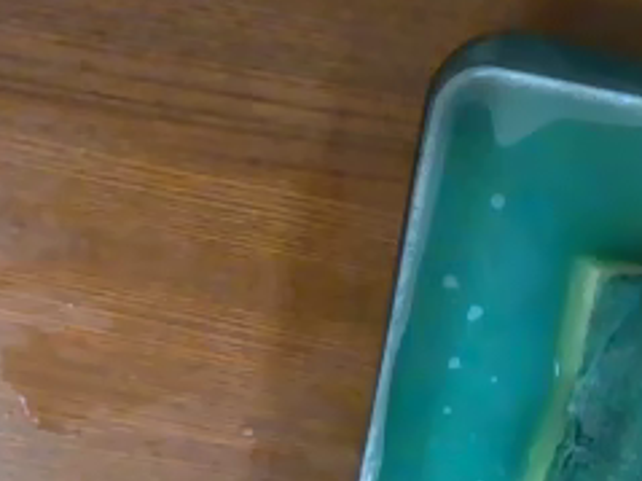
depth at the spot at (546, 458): 30 cm
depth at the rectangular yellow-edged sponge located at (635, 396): 29 cm
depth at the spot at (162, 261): 31 cm
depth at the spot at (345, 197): 31 cm
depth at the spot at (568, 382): 30 cm
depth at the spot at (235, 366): 32 cm
